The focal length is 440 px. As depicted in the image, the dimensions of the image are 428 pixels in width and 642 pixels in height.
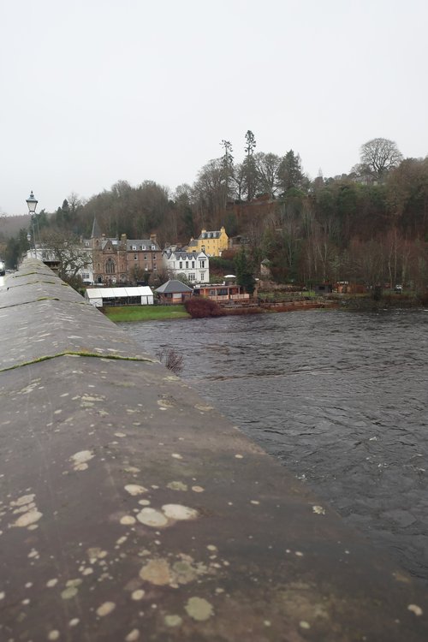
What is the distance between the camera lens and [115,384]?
322 cm

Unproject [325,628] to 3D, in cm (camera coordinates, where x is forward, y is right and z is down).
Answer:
(119, 30, 83)

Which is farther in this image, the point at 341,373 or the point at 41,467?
the point at 341,373

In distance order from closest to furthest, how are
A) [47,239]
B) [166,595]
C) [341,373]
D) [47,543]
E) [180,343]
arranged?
1. [166,595]
2. [47,543]
3. [341,373]
4. [180,343]
5. [47,239]

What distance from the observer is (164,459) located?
7.11 feet

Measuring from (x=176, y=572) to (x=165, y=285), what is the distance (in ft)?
205

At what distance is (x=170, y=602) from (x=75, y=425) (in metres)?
1.35

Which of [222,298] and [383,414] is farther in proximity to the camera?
[222,298]

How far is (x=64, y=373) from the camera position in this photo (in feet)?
10.9

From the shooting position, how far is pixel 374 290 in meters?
58.6

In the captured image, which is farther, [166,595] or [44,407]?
[44,407]

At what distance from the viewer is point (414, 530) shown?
953 cm

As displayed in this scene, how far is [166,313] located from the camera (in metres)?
54.8

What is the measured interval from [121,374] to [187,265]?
74.5 meters

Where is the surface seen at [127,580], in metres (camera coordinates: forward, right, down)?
(1.33, -0.26, 0.78)

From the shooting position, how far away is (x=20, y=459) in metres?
2.19

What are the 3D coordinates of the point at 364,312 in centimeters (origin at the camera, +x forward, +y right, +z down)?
(5212, 1783, -107)

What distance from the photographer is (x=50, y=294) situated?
808cm

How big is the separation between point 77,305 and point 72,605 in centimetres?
672

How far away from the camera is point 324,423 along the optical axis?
52.4 feet

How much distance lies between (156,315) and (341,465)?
4314cm

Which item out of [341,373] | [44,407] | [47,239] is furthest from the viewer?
[47,239]

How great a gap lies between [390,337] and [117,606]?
115 ft
